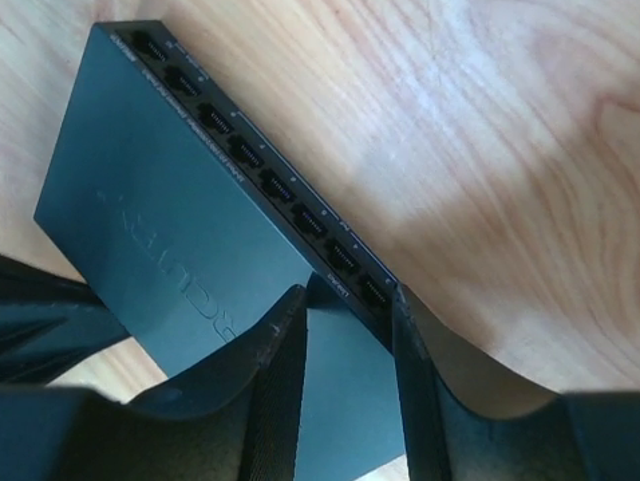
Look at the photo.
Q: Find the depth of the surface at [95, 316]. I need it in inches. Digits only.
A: 8.7
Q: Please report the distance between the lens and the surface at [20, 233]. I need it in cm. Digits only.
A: 28.8
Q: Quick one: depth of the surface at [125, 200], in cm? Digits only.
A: 18.4
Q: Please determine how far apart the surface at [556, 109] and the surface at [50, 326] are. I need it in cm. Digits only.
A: 19.5
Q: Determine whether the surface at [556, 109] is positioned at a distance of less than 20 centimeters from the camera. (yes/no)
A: yes
